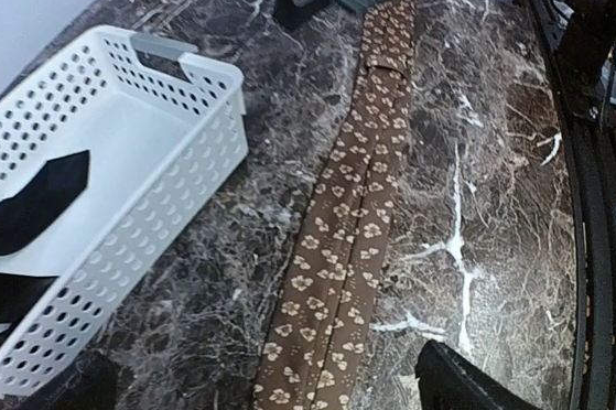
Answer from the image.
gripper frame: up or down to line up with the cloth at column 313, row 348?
Down
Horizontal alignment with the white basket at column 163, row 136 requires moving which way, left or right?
Left
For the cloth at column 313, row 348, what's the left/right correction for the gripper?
Right: 3.2 centimeters
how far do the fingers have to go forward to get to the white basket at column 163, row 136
~27.1 centimeters
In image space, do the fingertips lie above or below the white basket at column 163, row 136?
Below
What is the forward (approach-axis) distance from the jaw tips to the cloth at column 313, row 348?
~9.6 centimeters
